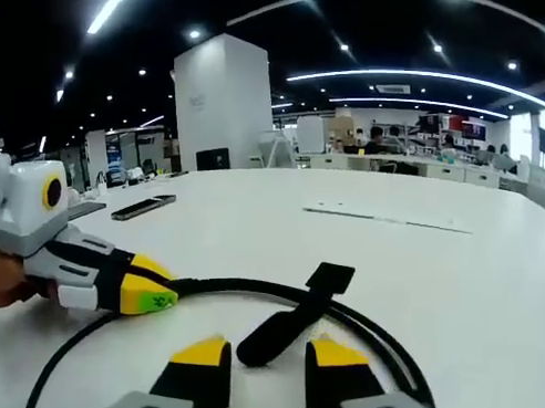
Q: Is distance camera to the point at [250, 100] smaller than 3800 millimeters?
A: Yes
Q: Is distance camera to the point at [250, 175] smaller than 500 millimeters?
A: No
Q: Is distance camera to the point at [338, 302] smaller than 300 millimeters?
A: Yes
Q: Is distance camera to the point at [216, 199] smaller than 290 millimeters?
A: No
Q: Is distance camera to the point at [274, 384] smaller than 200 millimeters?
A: Yes
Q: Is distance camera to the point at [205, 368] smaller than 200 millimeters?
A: Yes
